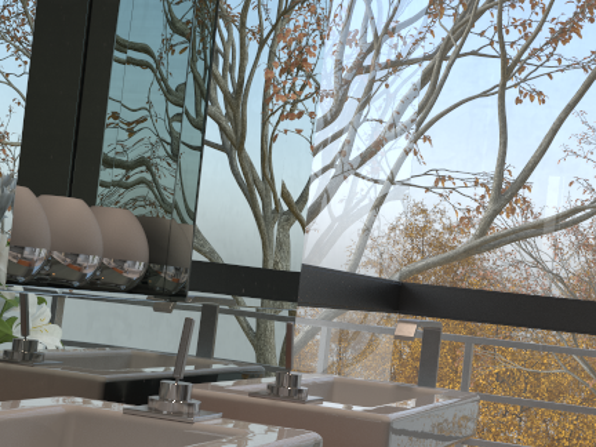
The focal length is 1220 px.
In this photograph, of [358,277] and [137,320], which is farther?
[358,277]

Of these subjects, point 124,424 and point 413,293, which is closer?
point 124,424

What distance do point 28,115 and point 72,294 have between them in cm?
38

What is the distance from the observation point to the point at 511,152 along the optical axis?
5.71m

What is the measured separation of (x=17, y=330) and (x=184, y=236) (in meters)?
0.51

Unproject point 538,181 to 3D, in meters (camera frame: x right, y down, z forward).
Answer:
(1.11, -0.19, 5.66)

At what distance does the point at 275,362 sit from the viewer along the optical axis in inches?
97.4

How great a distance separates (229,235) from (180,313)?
20 centimetres

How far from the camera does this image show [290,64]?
236cm

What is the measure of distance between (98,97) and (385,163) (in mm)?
3064

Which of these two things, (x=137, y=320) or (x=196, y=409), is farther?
(x=137, y=320)

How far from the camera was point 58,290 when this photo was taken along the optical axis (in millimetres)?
1648

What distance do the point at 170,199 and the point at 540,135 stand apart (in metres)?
3.97

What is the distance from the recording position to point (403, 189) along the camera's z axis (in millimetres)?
5318

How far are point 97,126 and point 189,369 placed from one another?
1.44 feet

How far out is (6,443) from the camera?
4.29 ft

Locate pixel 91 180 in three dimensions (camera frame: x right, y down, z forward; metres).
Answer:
(-0.35, -0.07, 2.06)

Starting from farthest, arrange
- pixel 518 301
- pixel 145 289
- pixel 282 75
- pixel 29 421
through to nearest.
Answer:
pixel 518 301 → pixel 282 75 → pixel 145 289 → pixel 29 421

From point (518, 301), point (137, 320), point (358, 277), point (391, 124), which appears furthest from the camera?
point (391, 124)

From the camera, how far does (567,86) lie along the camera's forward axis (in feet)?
18.5

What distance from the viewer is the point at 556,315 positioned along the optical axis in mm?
3371

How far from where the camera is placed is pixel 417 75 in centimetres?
542

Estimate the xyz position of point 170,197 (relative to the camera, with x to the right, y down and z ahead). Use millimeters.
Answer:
(-210, -41, 2009)
